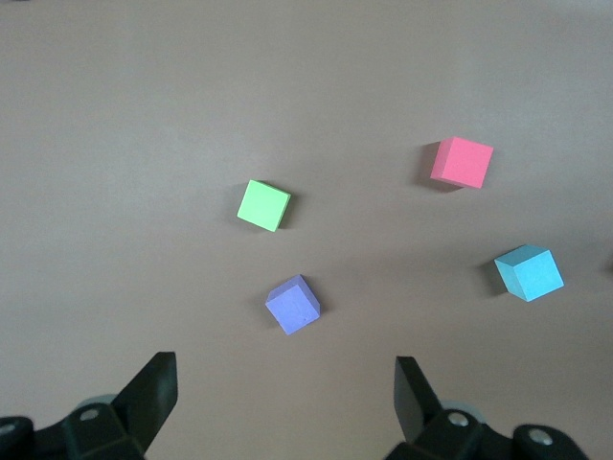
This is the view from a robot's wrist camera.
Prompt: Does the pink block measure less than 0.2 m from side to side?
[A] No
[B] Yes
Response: [B]

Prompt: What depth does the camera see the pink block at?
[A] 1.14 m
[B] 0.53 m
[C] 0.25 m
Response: [B]

